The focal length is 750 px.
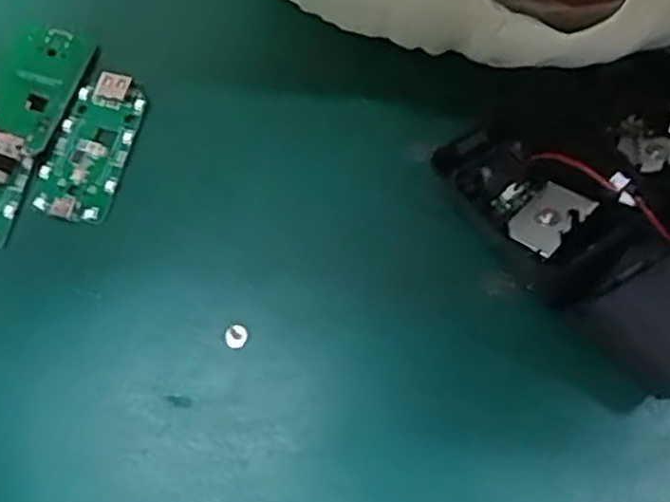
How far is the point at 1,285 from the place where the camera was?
0.34 meters

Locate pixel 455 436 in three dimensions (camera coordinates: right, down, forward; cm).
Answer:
(4.4, 6.8, 27.6)

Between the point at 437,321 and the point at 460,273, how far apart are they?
0.071ft

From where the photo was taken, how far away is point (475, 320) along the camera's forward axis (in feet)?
0.92

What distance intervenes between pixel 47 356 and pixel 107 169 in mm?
103

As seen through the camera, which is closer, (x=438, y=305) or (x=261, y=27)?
(x=438, y=305)

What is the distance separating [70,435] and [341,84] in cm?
19.5

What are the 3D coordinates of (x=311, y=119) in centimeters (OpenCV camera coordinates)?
(-1.0, -5.7, 32.4)

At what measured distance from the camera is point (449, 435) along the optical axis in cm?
27.8

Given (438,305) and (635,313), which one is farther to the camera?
(438,305)

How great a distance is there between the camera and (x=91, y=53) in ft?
1.03

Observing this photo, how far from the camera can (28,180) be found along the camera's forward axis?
11.44 inches

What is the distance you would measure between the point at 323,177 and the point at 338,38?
61 mm

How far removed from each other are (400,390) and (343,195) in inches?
3.34

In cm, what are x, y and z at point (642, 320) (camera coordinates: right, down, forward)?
(9.3, 2.1, 23.2)

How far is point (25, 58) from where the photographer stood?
0.31m

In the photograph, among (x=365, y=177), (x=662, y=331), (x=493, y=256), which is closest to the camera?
(x=662, y=331)

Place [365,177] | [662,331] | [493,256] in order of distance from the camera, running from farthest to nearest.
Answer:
[365,177]
[493,256]
[662,331]

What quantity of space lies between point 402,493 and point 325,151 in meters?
0.14

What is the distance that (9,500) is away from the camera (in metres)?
0.32

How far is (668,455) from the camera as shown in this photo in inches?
9.55

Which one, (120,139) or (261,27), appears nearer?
(120,139)

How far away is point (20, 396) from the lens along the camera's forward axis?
1.100 feet
